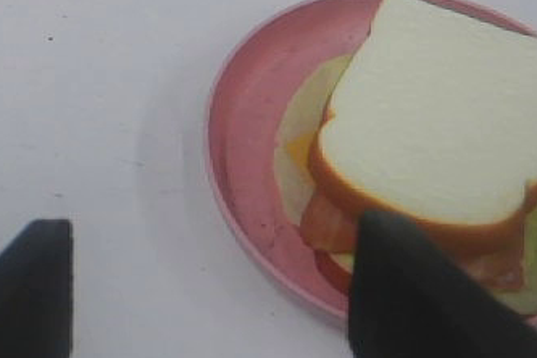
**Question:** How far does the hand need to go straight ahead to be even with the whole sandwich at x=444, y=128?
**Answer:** 23.4 cm.

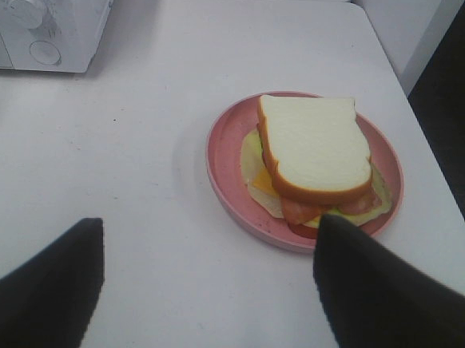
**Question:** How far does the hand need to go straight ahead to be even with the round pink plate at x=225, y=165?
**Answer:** 29.6 cm.

